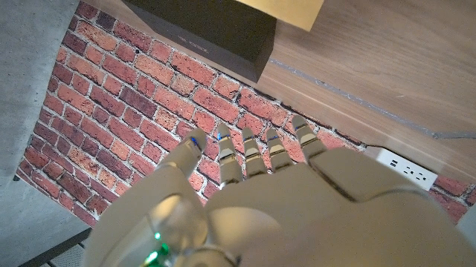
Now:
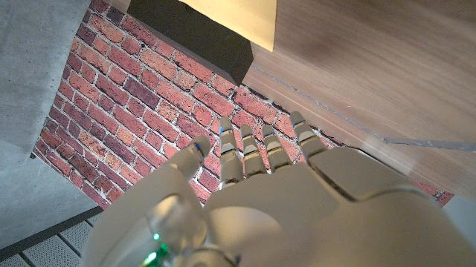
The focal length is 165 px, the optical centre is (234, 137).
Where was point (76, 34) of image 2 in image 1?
[63, 43]
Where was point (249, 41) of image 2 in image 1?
[275, 22]
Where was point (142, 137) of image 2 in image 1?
[139, 150]
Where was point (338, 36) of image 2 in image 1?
out of view
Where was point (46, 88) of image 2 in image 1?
[29, 103]
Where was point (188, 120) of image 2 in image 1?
[189, 128]
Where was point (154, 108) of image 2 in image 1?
[151, 117]
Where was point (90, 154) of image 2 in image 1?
[81, 172]
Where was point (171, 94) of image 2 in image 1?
[169, 101]
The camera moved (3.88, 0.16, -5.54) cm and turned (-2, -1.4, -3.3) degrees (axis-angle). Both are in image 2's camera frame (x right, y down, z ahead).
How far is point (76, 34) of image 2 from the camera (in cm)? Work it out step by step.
In image 1: (63, 43)
Lens distortion: small, but non-square pixels can throw off triangulation
Estimated depth ≈ 78.7 cm
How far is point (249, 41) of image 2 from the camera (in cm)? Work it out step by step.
In image 1: (275, 22)
Lens distortion: small, but non-square pixels can throw off triangulation
Estimated depth ≈ 25.0 cm
